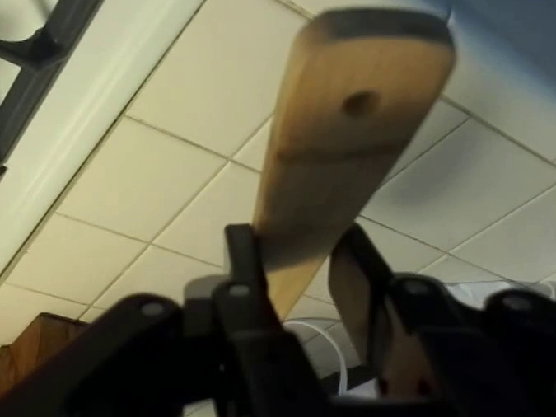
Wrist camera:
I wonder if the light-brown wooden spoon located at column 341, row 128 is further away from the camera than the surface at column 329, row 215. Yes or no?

no

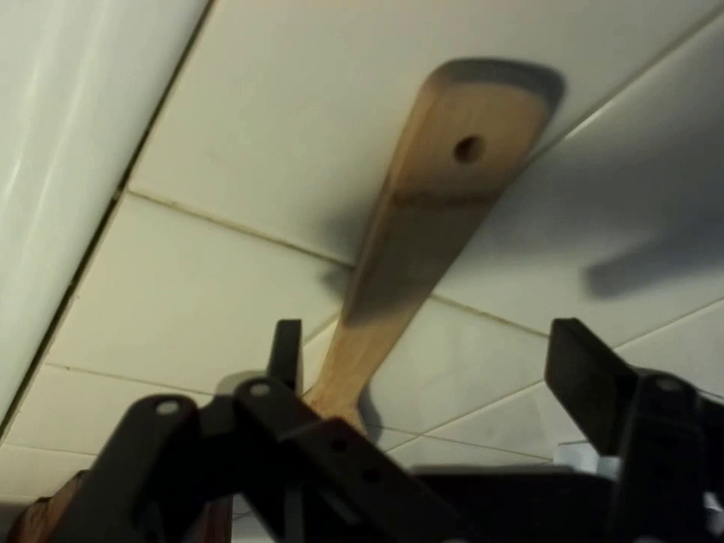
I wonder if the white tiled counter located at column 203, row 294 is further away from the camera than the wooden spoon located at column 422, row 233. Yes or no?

yes

